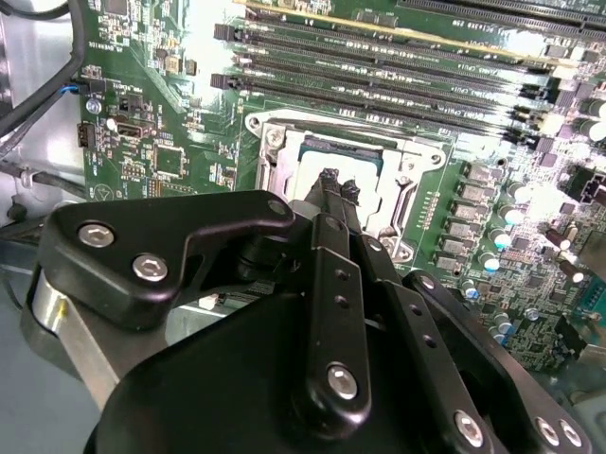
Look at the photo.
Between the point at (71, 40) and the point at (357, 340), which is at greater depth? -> The point at (71, 40)
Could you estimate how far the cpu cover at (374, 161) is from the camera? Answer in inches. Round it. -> 7 inches
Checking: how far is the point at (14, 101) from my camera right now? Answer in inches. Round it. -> 9 inches
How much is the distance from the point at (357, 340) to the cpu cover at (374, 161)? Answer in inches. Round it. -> 5 inches
